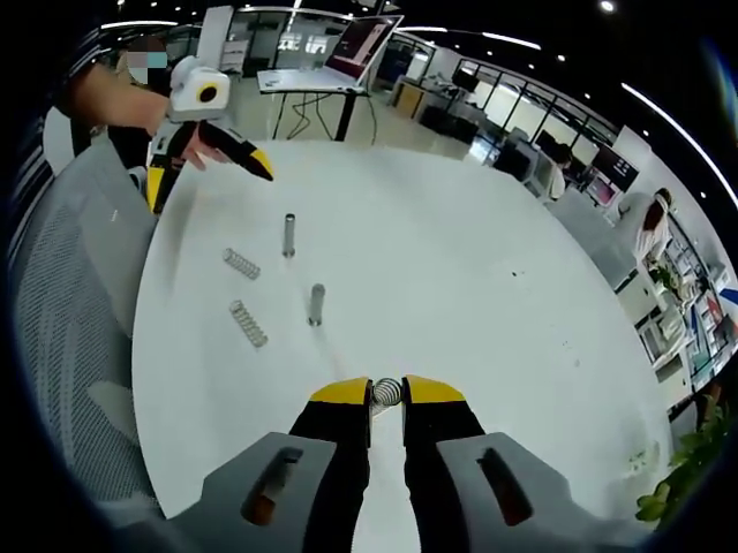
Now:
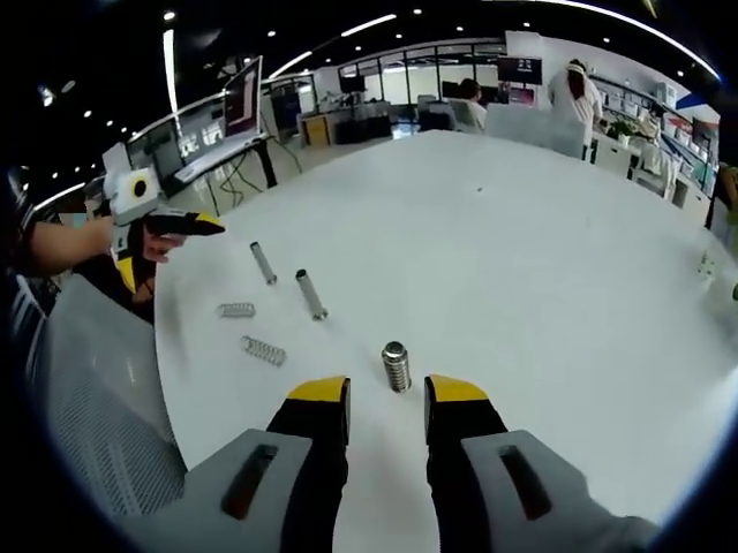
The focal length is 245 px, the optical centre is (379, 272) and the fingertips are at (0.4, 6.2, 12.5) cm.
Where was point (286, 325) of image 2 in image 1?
[280, 309]
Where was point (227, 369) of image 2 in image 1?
[207, 320]
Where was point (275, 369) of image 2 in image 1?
[252, 348]
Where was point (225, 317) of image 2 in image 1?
[228, 263]
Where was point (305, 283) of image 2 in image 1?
[317, 296]
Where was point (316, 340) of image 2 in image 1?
[300, 343]
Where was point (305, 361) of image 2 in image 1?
[282, 358]
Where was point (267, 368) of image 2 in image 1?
[244, 343]
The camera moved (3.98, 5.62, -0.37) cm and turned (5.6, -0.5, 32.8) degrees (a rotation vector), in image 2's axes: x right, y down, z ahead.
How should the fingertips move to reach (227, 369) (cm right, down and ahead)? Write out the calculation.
In image 1: (207, 320)
Lens distortion: too large to triangulate
Depth ≈ 19.9 cm
Right of the camera ≈ -15.4 cm
Down from the camera ≈ 9.8 cm
From the fingertips = (right, down, depth) - fingertips = (-15.4, 9.8, 19.9) - (0.4, 6.2, 12.5) = (-15.8, 3.6, 7.4) cm
Between the fingers? no
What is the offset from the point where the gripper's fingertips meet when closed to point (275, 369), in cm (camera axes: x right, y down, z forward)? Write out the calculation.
In image 1: (252, 348)
Lens distortion: too large to triangulate
Depth ≈ 19.8 cm
Right of the camera ≈ -9.6 cm
Down from the camera ≈ 8.9 cm
From the fingertips = (right, down, depth) - fingertips = (-9.6, 8.9, 19.8) - (0.4, 6.2, 12.5) = (-10.0, 2.7, 7.3) cm
Between the fingers? no
